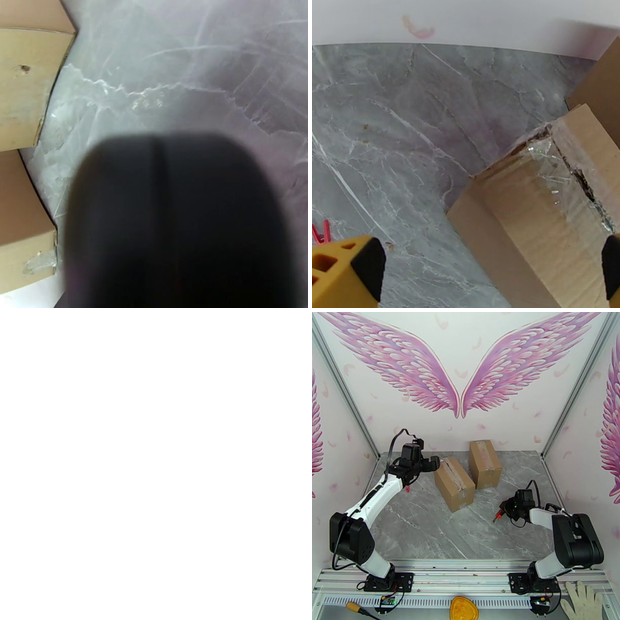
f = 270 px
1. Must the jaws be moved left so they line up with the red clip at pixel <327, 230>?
Yep
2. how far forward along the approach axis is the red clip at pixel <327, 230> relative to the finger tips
10.8 centimetres
